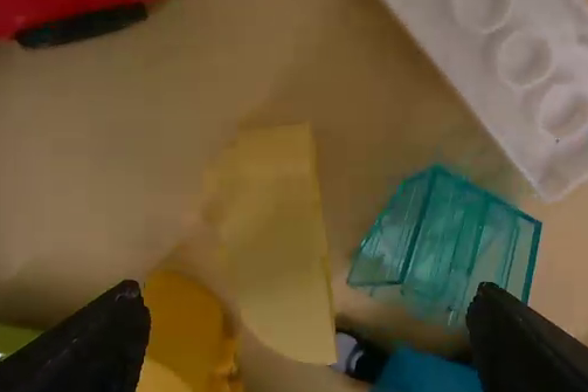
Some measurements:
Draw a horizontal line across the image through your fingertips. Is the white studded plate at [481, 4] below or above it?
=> The white studded plate at [481, 4] appears above the fingertips in the image.
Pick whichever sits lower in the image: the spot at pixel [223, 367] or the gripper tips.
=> In the image, the spot at pixel [223, 367] appears lower than the gripper tips.
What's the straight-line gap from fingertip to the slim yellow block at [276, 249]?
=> About 1.4 centimeters.
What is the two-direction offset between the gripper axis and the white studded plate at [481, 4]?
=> The gripper should go 3.8 centimeters right and 5.6 centimeters up.
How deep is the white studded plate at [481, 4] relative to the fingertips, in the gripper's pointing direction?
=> About 3.3 centimeters, forward only.
